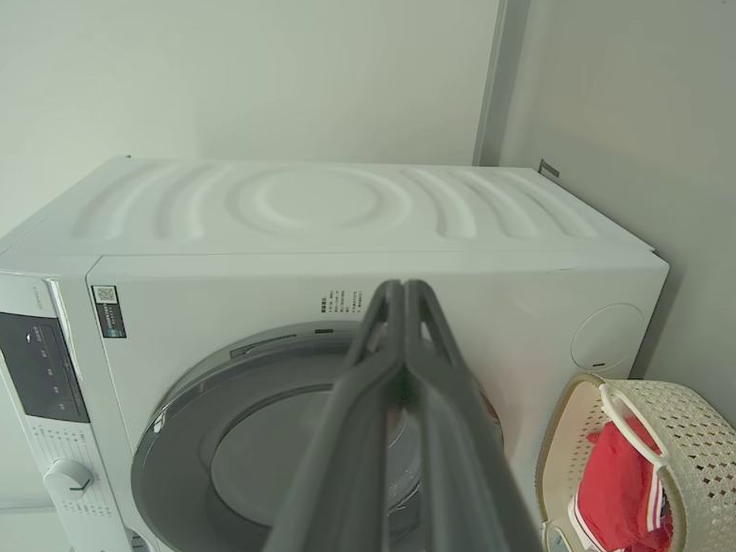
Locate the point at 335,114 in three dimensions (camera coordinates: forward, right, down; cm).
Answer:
(103.0, -7.1, -35.4)

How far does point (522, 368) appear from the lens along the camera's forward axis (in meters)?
0.590

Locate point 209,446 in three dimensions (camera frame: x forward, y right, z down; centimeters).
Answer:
(59.4, -20.4, 21.9)

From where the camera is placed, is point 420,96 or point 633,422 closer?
point 633,422

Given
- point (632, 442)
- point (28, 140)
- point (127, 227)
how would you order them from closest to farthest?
point (632, 442) < point (127, 227) < point (28, 140)

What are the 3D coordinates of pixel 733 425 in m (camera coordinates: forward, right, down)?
(0.496, 0.415, 0.169)

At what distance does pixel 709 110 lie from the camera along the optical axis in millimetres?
549

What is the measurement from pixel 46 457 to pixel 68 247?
10.98 inches

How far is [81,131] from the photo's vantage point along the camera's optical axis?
988 millimetres

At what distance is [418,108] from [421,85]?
4.9cm

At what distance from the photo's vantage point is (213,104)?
99.8 cm

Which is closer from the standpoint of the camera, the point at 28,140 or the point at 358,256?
the point at 358,256

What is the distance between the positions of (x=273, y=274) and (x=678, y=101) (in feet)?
1.854

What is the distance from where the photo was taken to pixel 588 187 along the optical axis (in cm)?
81.3

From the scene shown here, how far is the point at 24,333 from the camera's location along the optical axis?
1.713ft

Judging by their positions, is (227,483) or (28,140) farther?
(28,140)

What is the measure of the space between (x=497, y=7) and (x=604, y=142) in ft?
1.365

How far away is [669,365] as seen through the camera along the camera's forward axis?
60.1cm

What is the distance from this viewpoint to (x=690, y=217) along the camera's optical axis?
0.582 metres

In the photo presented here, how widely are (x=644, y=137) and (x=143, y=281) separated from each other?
0.694m

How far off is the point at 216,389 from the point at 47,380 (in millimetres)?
207

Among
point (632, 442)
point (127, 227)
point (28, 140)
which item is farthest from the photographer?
point (28, 140)

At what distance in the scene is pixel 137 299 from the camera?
501mm
